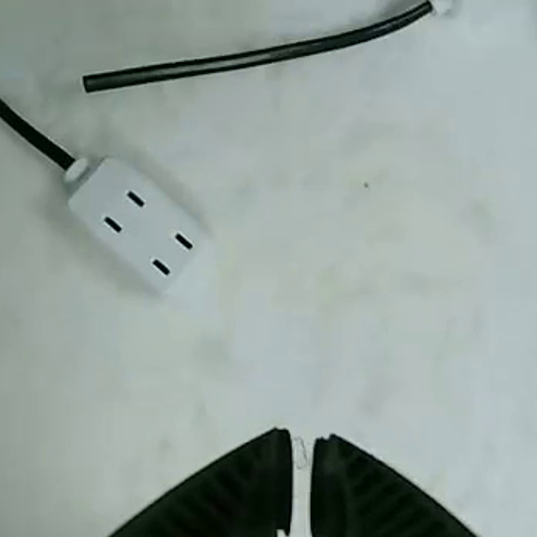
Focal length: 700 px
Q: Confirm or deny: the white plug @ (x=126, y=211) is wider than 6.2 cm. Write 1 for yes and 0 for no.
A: 0
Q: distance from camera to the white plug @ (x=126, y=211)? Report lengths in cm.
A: It's about 24.4 cm away.
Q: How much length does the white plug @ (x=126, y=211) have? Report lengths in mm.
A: Around 55 mm, longest side.
